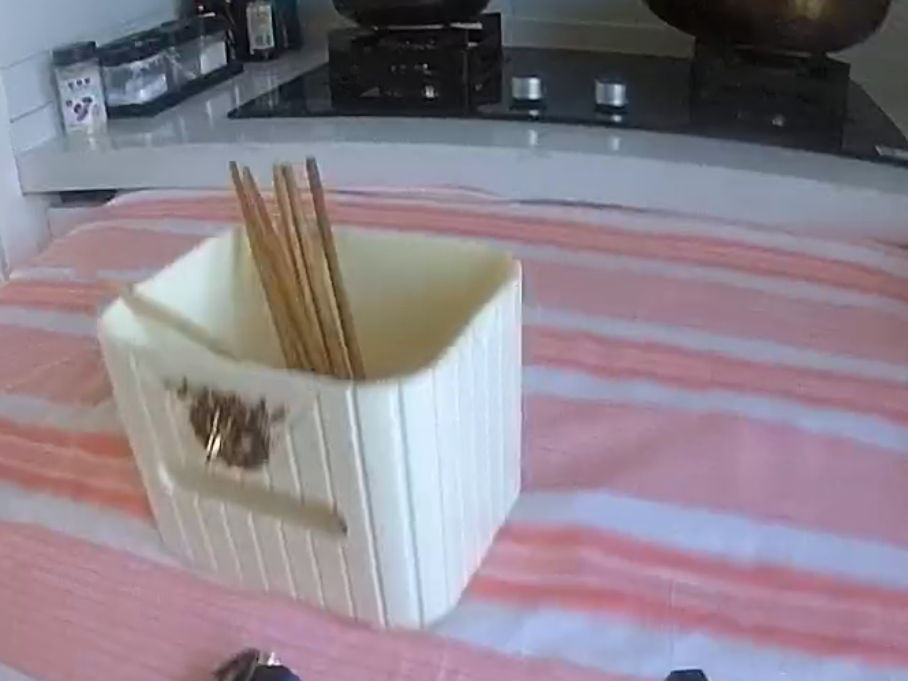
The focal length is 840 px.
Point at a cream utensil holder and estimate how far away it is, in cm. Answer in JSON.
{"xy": [340, 419], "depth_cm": 29.1}
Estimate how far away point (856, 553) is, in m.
0.379
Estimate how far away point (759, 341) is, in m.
0.542
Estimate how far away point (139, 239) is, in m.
0.718
